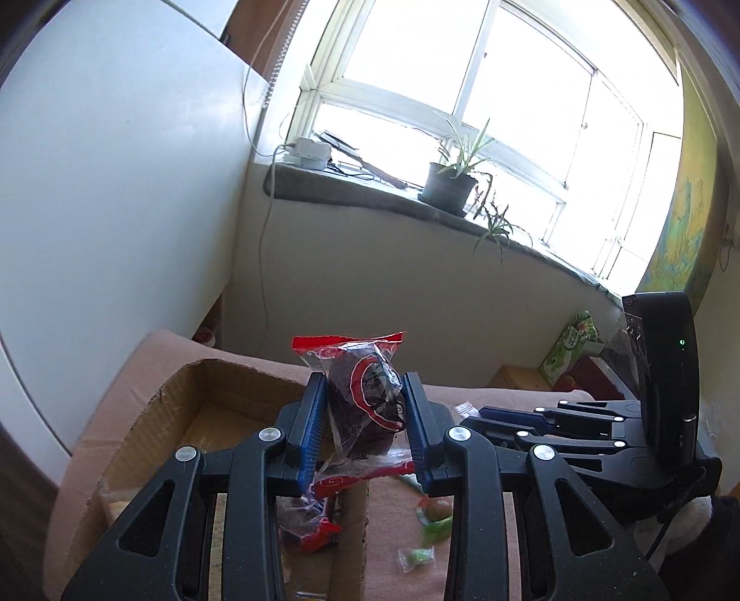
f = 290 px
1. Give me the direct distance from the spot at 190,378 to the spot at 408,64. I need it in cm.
154.9 centimeters
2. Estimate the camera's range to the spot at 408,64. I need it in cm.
102.0 centimeters
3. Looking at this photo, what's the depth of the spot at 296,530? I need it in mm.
137 millimeters
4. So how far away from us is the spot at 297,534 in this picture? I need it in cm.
13.7 centimeters
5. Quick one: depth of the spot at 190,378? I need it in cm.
21.4 centimeters
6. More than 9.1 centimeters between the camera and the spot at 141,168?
Yes
